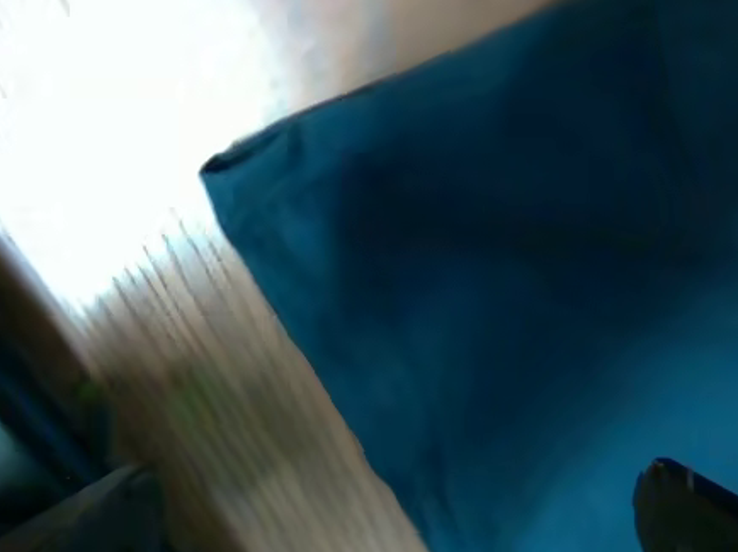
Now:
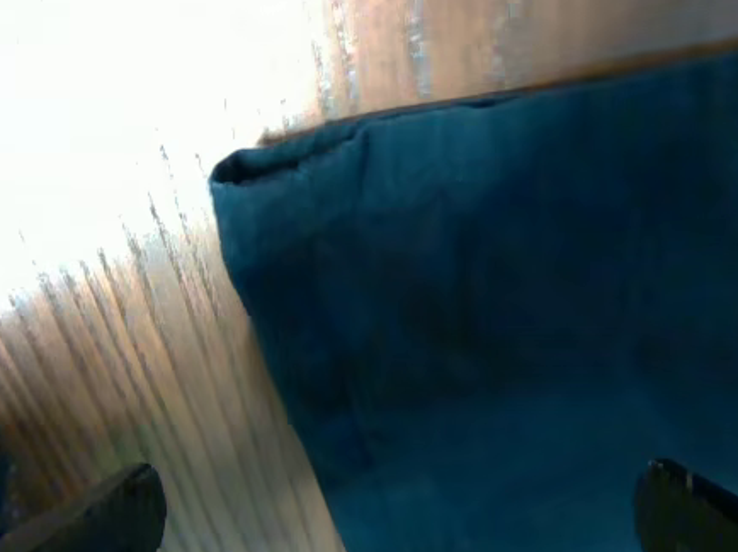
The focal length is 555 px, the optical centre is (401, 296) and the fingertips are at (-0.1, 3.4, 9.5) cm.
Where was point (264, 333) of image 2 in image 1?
[259, 279]
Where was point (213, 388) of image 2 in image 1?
[236, 329]
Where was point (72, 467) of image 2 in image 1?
[153, 410]
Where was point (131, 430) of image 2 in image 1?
[187, 373]
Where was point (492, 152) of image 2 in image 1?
[382, 122]
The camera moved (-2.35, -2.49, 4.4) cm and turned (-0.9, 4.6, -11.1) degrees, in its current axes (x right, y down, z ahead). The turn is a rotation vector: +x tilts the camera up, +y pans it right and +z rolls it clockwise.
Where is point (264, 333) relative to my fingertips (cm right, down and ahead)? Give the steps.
In image 1: (259, 279)
Lens distortion: small
With the camera's turn undone = (259, 279) rotated by (0.9, -4.6, 11.1) degrees = (218, 238)
Disparity in y = 238 - 333 = -95 px
Pixels from centre = 238 - 296 = -58 px
Depth = (focal length * move down - pixels from centre * move ahead) / disparity = (555 * (-2.49) - (-58) * 4.4) / (-95) = (-1381.95 - (-255.2)) / (-95) = -1126.75 / (-95) = 11.9 cm
Right of the camera = (x - centre x) * depth / focal length = (264 - 401) * 11.9 / 555 = -2.9 cm
Down from the camera = (y - centre y) * depth / focal length = (333 - 296) * 11.9 / 555 = 0.8 cm
Offset = (right, down, depth) - fingertips = (-2.9, 0.8, 11.9) - (-0.1, 3.4, 9.5) = (-2.8, -2.6, 2.4) cm
Is that point where the fingertips would close? no
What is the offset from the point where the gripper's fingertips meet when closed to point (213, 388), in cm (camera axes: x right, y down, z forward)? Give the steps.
In image 1: (236, 329)
Lens distortion: small
With the camera's turn undone = (236, 329) rotated by (0.9, -4.6, 11.1) degrees = (184, 283)
Disparity in y = 283 - 388 = -105 px
Pixels from centre = 283 - 296 = -13 px
Depth = (focal length * move down - pixels from centre * move ahead) / disparity = (555 * (-2.49) - (-13) * 4.4) / (-105) = (-1381.95 - (-57.2)) / (-105) = -1324.75 / (-105) = 12.6 cm
Right of the camera = (x - centre x) * depth / focal length = (213 - 401) * 12.6 / 555 = -4.3 cm
Down from the camera = (y - centre y) * depth / focal length = (388 - 296) * 12.6 / 555 = 2.1 cm
Offset = (right, down, depth) - fingertips = (-4.3, 2.1, 12.6) - (-0.1, 3.4, 9.5) = (-4.2, -1.3, 3.1) cm
Is that point where the fingertips would close? no
